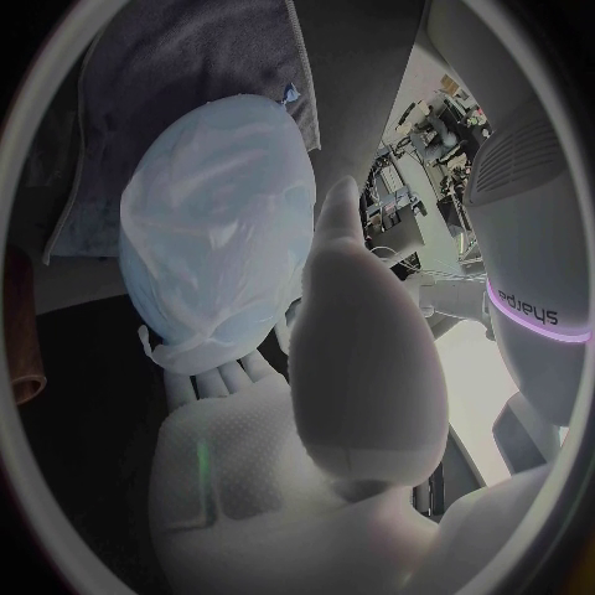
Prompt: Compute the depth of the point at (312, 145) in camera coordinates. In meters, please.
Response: 0.238 m

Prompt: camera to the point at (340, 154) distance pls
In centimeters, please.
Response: 30.1 cm

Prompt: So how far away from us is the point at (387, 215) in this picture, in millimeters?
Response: 1123 mm

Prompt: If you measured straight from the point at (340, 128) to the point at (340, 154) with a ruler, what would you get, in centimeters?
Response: 7.6 cm

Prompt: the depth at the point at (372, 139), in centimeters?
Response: 28.4 cm

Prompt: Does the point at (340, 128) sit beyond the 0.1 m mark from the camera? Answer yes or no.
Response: Yes

